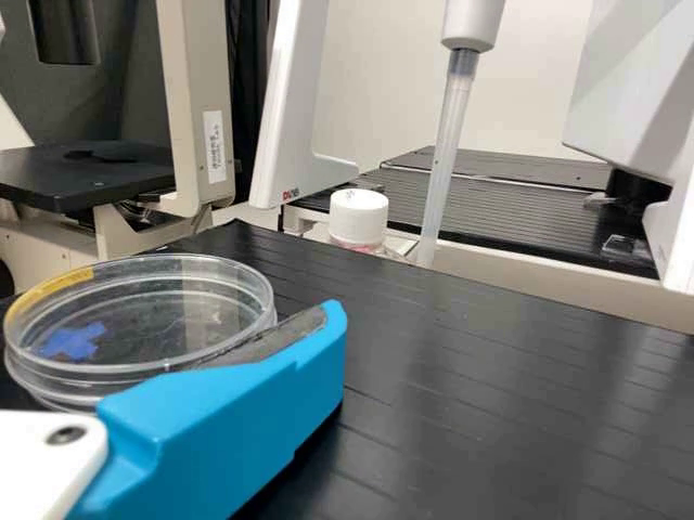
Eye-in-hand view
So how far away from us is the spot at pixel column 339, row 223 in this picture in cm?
33.6

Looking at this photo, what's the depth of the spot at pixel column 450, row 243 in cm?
38.4

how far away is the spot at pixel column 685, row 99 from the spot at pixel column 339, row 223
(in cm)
23.7

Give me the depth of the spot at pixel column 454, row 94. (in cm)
30.8

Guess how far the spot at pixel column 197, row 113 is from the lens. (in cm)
37.8

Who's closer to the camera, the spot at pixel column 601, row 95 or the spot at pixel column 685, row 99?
spot at pixel column 685, row 99

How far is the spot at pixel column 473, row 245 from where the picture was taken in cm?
37.9

